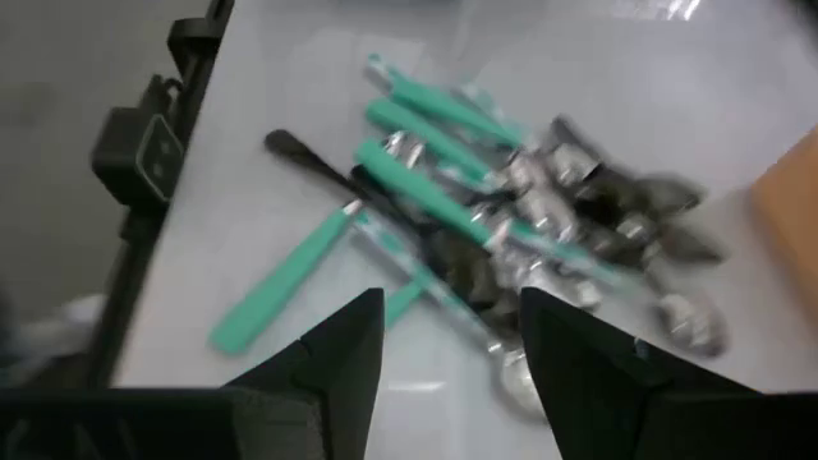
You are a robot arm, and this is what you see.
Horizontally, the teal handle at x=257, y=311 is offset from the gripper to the left.
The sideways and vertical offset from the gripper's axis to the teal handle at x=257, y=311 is 4 in left and 3 in down.
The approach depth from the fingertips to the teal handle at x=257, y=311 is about 4 in.
